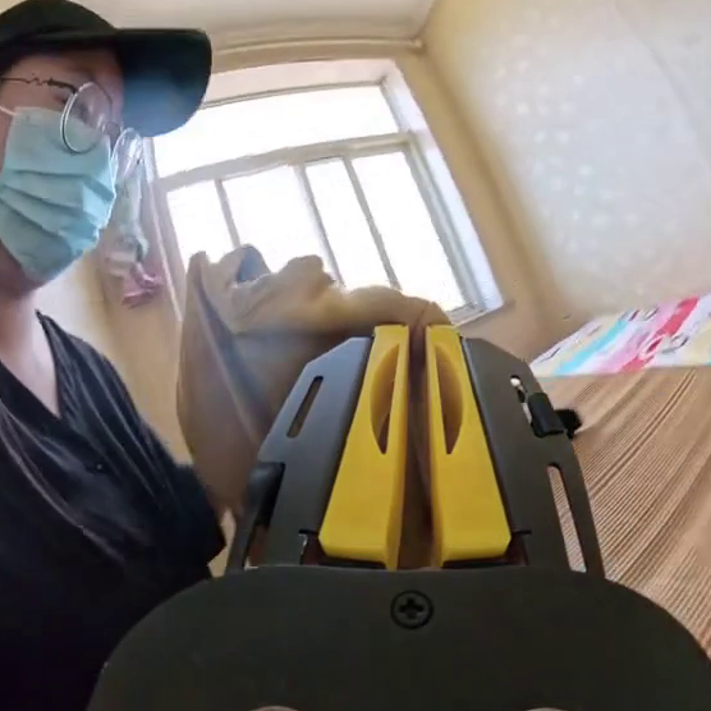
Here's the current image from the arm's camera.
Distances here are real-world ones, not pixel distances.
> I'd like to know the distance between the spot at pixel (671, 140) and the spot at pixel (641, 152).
roughly 0.6 feet
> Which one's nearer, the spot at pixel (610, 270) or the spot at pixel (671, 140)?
the spot at pixel (671, 140)
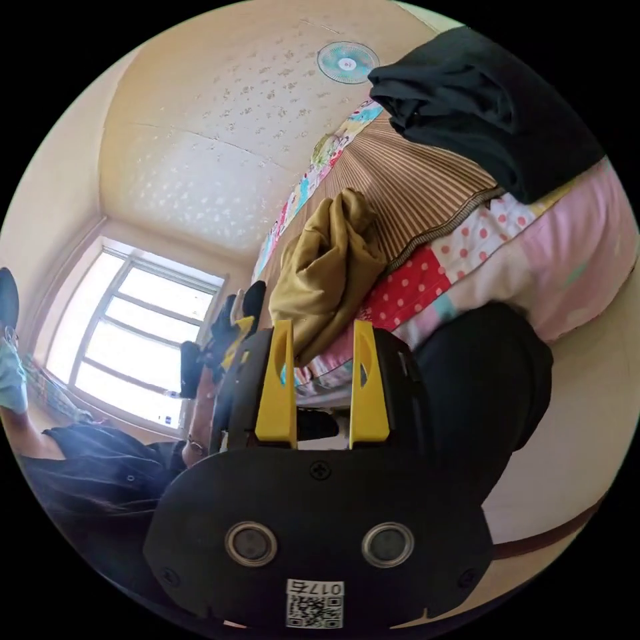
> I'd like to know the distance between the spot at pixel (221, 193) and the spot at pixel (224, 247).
roughly 2.5 feet
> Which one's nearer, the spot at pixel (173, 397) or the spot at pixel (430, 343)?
the spot at pixel (430, 343)
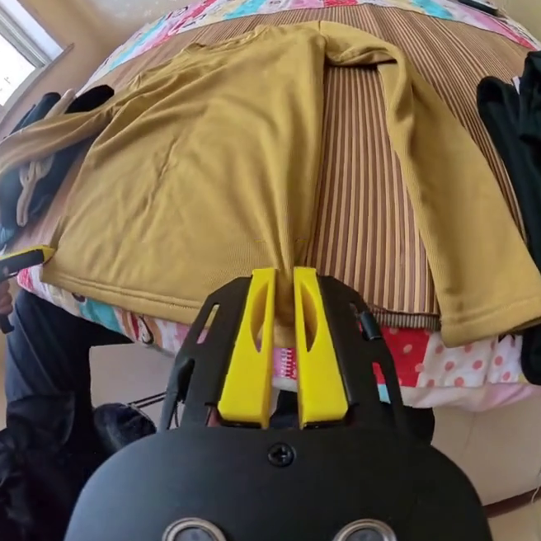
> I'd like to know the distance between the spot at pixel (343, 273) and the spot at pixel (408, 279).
roughly 0.2 feet
